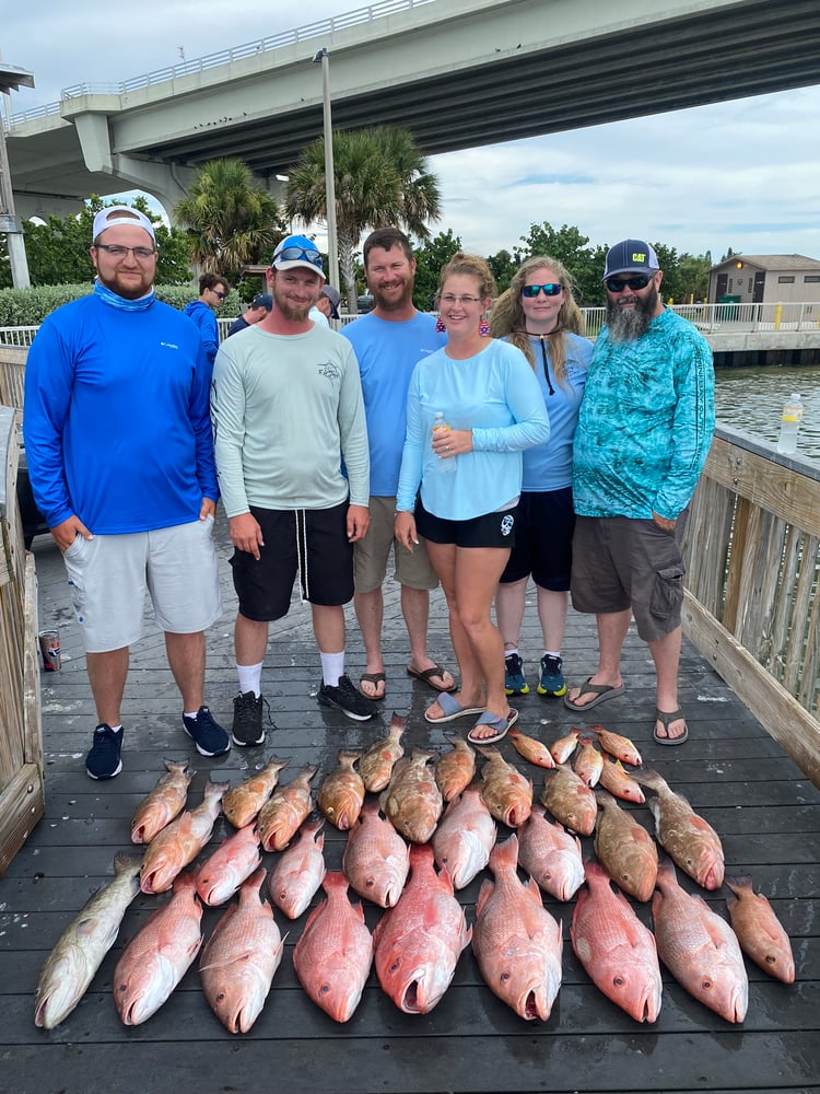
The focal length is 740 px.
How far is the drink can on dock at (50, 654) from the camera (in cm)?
415.2
